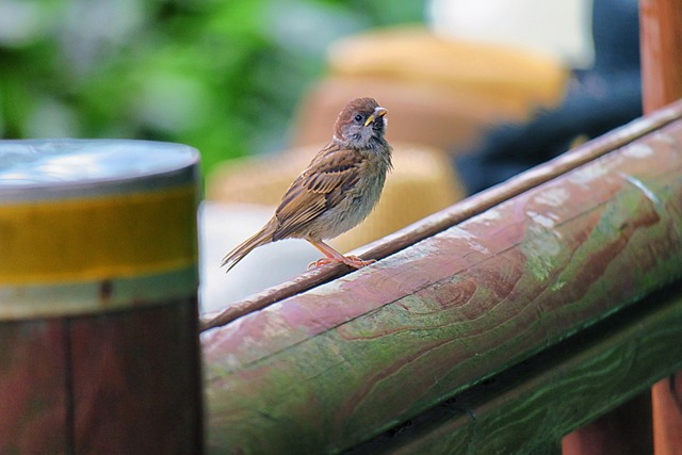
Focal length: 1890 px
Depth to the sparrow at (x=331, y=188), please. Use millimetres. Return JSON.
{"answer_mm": 1026}
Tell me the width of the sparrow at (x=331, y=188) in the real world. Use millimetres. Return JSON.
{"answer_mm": 62}
